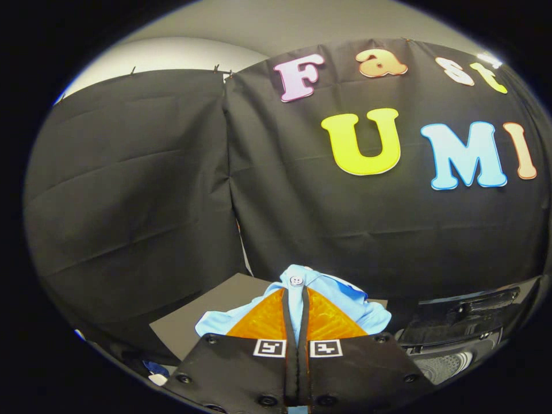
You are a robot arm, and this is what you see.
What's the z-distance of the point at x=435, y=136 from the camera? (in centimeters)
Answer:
The point at x=435, y=136 has a depth from the camera of 48.3 cm.
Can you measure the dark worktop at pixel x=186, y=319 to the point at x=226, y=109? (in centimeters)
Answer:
A straight line from the dark worktop at pixel x=186, y=319 to the point at x=226, y=109 would be 107.3 cm long.
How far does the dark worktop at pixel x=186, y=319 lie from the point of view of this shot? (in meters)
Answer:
The z-distance from the camera to the dark worktop at pixel x=186, y=319 is 0.284 m.
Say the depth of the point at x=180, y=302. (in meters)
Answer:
The point at x=180, y=302 is at a depth of 0.663 m.
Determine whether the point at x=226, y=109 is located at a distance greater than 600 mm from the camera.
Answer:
Yes.
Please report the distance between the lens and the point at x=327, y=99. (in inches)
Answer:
The camera is separated from the point at x=327, y=99 by 27.9 in.
